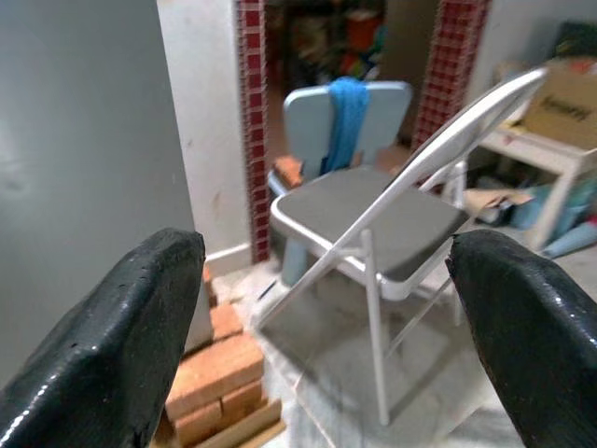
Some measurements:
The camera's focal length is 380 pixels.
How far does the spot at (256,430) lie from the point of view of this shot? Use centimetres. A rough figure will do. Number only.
83

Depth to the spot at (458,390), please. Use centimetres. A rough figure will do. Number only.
93

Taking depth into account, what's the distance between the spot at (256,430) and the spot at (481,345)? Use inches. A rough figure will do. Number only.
34

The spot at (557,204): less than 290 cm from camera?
yes

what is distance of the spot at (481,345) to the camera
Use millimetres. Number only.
88

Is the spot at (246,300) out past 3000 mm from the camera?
no

